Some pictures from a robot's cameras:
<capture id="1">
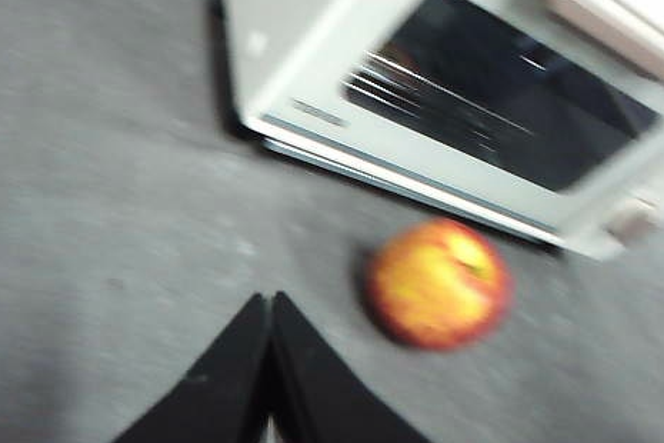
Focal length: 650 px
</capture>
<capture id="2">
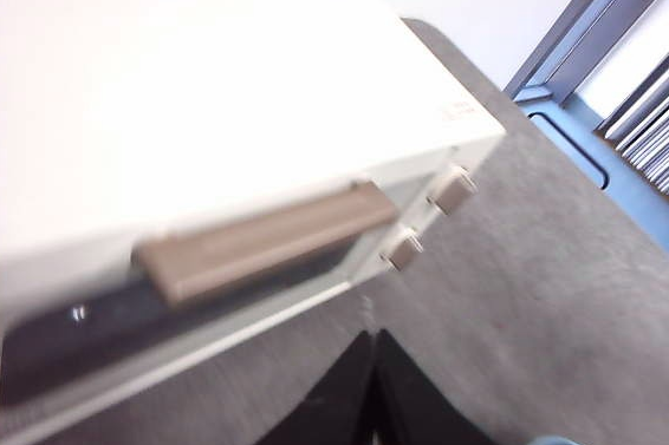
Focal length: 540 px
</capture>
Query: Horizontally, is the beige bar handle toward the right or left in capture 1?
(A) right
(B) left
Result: (A)
